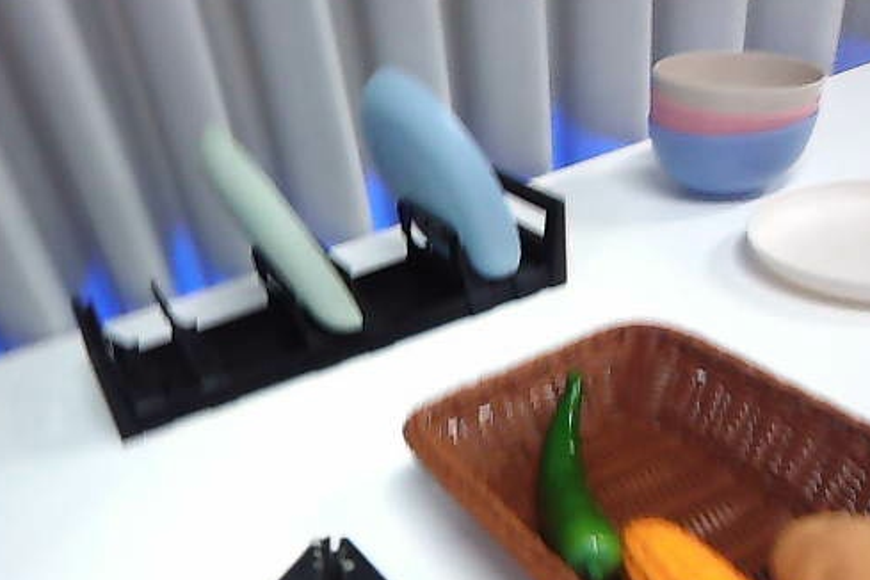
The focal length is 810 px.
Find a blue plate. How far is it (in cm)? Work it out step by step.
Pixel: (431, 162)
Endpoints: (363, 92), (519, 248)
Span in pixels = sqrt((519 - 363)^2 + (248 - 92)^2) = 221 px
Physical span: about 18.0 cm
Distance = focal length * physical span / span in pixels = 810 * 18.0 / 221 = 66.0 cm
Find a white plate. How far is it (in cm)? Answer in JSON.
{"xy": [819, 233], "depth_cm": 71.0}
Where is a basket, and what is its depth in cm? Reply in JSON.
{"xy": [700, 442], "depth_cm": 49.5}
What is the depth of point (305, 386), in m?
0.644
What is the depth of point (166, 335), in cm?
76.3
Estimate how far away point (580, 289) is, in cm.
70.8
